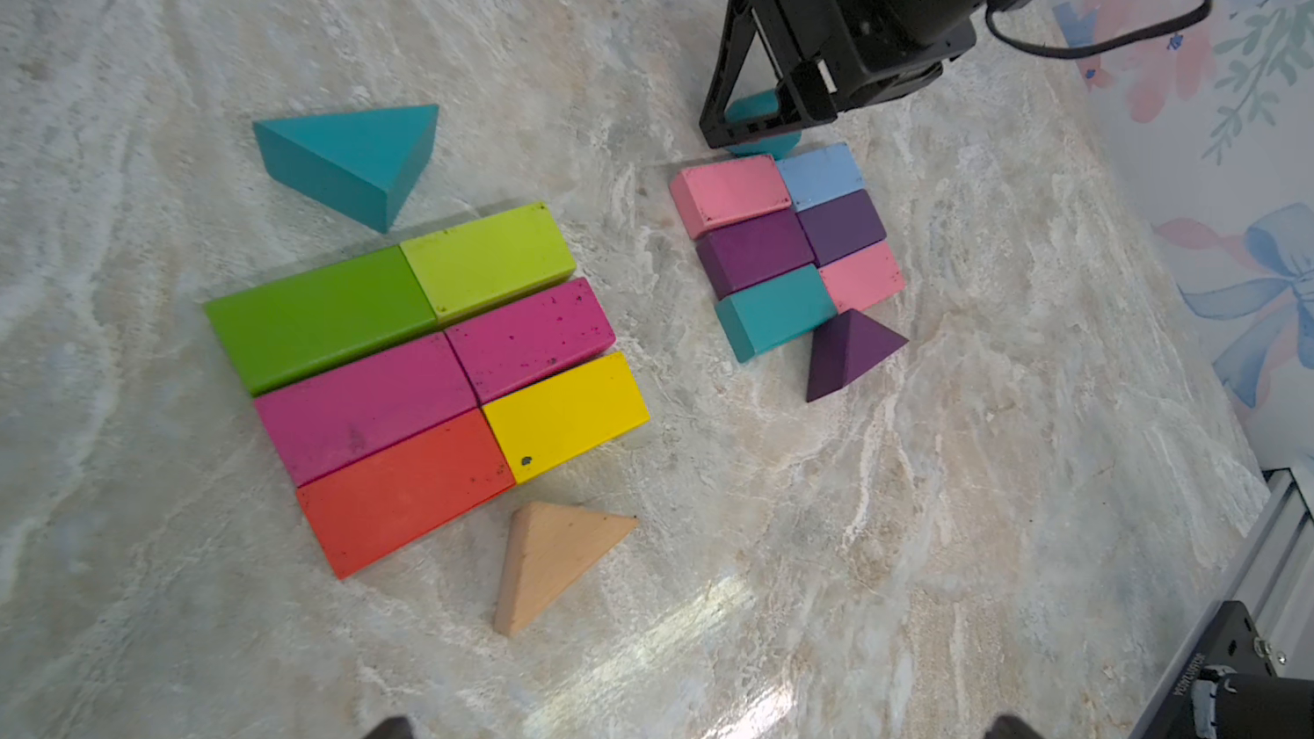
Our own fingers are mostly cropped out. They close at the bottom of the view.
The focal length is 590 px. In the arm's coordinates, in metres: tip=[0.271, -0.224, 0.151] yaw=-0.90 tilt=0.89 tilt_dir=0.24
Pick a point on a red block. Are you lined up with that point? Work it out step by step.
Red block: pixel (386, 499)
Where the gripper would land if lowered straight down: (526, 666)
Error right in the picture ≈ -0.052 m
Error up in the picture ≈ 0.050 m
Picture right, in the arm's axes = (cos(yaw), sin(yaw)) = (cos(-0.90), sin(-0.90)) = (0.622, -0.783)
Picture up, in the arm's axes = (-sin(yaw), cos(yaw)) = (0.783, 0.622)
Move = error right × picture right + error up × picture up = -0.052 × (0.622, -0.783) + 0.050 × (0.783, 0.622) = (0.007, 0.072) m
Goal = tip + move = (0.271, -0.224) + (0.007, 0.072) = (0.278, -0.152) m
Length of the move = √(0.007² + 0.072²) = 0.072 m
Lined up (within 0.02 m)? 0.072 ≥ 0.02, so no
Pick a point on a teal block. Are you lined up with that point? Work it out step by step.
Teal block: pixel (351, 159)
Where the gripper would land if lowered straight down: (526, 666)
Error right in the picture ≈ -0.077 m
Error up in the picture ≈ 0.152 m
Picture right, in the arm's axes = (cos(yaw), sin(yaw)) = (cos(-0.90), sin(-0.90)) = (0.622, -0.783)
Picture up, in the arm's axes = (-sin(yaw), cos(yaw)) = (0.783, 0.622)
Move = error right × picture right + error up × picture up = -0.077 × (0.622, -0.783) + 0.152 × (0.783, 0.622) = (0.071, 0.155) m
Goal = tip + move = (0.271, -0.224) + (0.071, 0.155) = (0.342, -0.069) m
Length of the move = √(0.071² + 0.155²) = 0.170 m
Lined up (within 0.02 m)? 0.170 ≥ 0.02, so no
